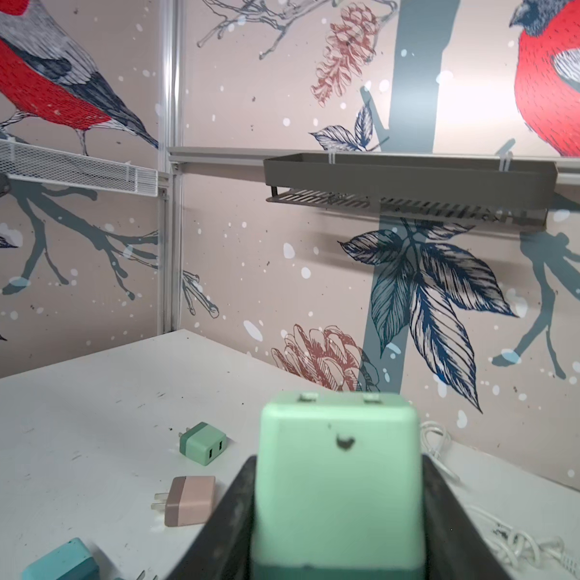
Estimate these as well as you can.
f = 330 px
[INFO] depth at the green plug at 202,442 (mm): 430
[INFO] the green plug at 202,442 span across (mm): 54
